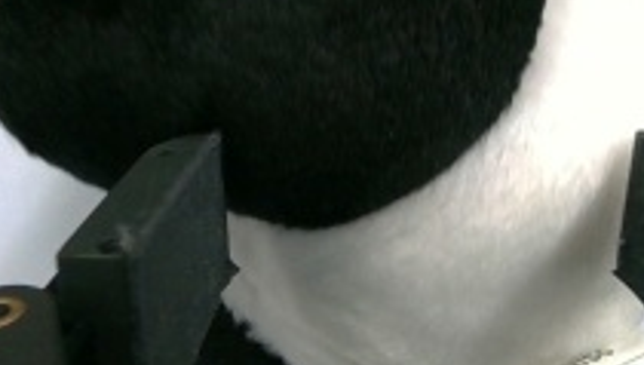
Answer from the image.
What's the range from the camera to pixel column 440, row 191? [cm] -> 11.8 centimeters
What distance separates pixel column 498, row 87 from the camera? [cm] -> 11.4 centimeters
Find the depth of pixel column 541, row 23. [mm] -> 117 millimeters
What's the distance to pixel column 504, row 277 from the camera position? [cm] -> 12.4 centimeters
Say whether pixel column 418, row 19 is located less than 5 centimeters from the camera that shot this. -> No
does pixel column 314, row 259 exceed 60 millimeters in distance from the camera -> Yes
